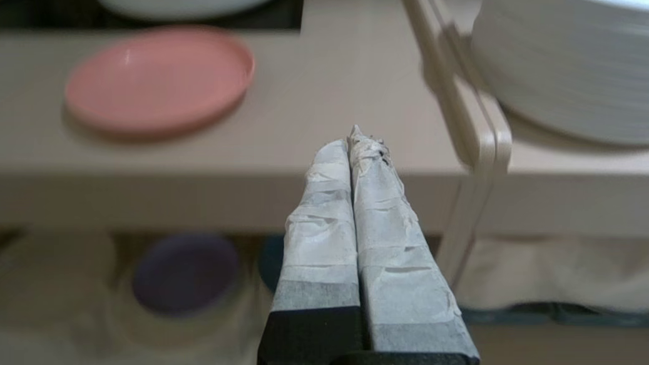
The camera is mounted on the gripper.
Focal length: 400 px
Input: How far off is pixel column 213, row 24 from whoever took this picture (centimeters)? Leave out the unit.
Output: 55.5
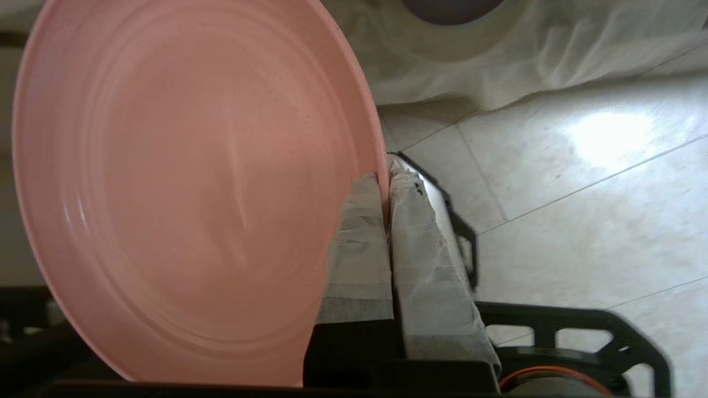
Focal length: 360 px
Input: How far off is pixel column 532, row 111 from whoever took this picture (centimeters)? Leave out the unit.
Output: 97.4
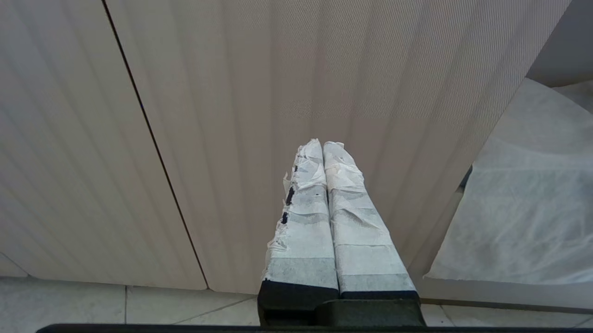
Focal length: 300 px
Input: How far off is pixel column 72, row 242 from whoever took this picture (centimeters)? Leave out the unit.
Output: 56.7
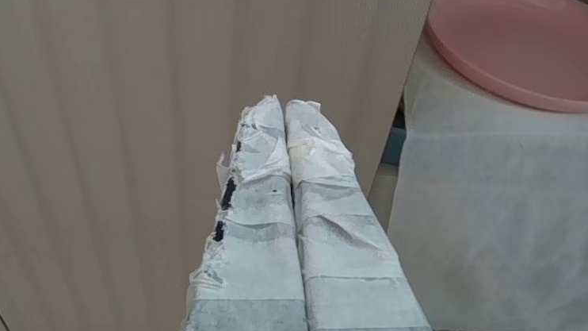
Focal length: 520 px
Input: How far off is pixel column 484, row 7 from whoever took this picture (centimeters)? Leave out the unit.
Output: 56.5
